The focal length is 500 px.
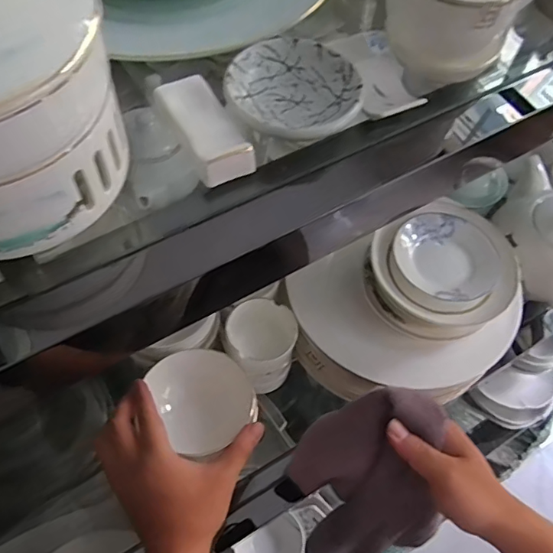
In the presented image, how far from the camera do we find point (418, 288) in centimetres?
50.9

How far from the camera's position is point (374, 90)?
0.350 m

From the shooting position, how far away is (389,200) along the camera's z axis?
0.777 m

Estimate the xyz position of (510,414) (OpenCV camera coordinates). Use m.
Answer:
(0.424, 0.252, 0.883)

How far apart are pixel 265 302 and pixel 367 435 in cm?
18.9

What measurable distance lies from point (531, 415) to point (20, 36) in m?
0.959

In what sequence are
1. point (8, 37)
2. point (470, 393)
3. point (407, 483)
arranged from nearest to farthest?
point (8, 37) < point (407, 483) < point (470, 393)

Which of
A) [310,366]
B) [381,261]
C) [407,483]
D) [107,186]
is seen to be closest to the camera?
[107,186]

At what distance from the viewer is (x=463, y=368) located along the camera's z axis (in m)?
0.672

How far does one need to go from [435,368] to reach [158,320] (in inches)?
17.79

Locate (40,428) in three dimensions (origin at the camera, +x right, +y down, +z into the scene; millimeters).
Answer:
(-378, 246, 774)

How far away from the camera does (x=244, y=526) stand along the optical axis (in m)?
1.063

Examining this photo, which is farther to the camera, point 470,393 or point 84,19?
point 470,393

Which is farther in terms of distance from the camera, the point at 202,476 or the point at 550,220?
the point at 550,220

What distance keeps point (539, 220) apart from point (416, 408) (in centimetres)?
34.7

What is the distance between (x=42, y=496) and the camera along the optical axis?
0.827m

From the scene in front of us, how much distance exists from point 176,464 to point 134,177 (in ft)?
1.226

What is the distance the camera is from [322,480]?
1.504 ft

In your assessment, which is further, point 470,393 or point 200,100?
point 470,393

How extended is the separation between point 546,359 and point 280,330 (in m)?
0.558

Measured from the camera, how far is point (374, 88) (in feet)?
1.149

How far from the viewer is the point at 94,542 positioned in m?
0.757

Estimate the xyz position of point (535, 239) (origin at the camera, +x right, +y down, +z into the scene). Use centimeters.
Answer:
(31.5, -4.2, 62.0)
